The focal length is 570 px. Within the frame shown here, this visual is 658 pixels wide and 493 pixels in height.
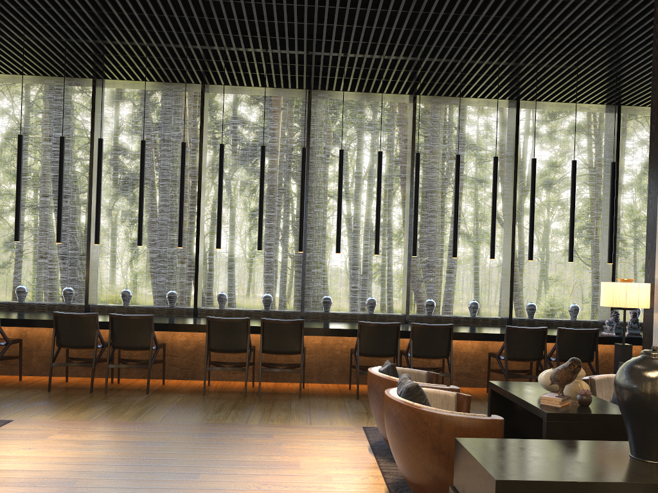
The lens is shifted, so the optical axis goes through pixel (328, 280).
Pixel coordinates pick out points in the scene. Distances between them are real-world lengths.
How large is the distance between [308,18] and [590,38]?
3052 mm

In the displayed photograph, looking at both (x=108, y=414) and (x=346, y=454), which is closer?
(x=346, y=454)

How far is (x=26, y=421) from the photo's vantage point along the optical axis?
4696mm

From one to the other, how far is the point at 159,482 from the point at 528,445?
2.15 meters

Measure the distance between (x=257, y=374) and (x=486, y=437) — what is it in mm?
4200

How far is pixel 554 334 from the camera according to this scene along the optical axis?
22.4 ft

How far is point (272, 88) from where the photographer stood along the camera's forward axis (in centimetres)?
801

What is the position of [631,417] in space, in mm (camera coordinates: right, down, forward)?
(1306, 594, 2458)

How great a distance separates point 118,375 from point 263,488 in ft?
11.9

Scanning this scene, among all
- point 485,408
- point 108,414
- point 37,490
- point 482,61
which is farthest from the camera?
point 482,61

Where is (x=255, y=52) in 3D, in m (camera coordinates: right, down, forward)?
(-0.90, -2.77, 6.92)

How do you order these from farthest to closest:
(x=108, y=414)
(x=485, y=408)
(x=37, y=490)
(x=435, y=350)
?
(x=435, y=350), (x=485, y=408), (x=108, y=414), (x=37, y=490)

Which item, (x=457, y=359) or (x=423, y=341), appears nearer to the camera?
(x=423, y=341)

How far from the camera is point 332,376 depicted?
6863mm

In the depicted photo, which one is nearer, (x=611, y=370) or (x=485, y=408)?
(x=485, y=408)

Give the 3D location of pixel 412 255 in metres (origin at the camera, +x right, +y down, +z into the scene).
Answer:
(1.02, -0.31, 6.93)

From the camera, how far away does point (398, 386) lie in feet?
11.2

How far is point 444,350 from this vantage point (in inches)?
244

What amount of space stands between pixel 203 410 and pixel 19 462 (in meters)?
1.80

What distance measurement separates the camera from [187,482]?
3442 mm

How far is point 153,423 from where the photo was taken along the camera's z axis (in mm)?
4756

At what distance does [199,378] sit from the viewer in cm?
679

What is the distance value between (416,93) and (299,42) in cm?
196
